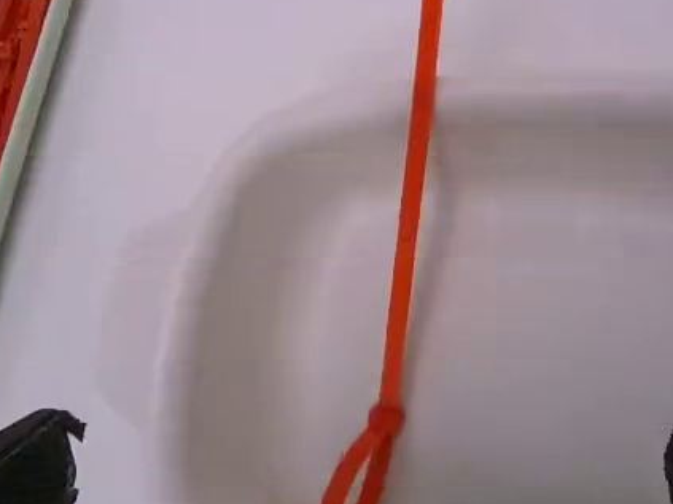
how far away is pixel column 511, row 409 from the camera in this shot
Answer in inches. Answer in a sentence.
The scene depth at pixel column 511, row 409 is 7.0 in.
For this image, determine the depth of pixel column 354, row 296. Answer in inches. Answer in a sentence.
From the viewpoint of this photo, pixel column 354, row 296 is 8.0 in away.
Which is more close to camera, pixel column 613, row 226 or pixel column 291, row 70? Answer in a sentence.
Of pixel column 613, row 226 and pixel column 291, row 70, the camera is closer to pixel column 613, row 226.
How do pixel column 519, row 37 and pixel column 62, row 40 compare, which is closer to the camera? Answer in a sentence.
Looking at pixel column 519, row 37 and pixel column 62, row 40, the camera sits closer to pixel column 519, row 37.
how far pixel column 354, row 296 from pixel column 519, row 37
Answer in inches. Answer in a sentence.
A string stretched from pixel column 354, row 296 to pixel column 519, row 37 would measure 4.1 in.
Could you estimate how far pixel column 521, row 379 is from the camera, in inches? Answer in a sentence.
By my estimate, pixel column 521, row 379 is 7.1 in from the camera.
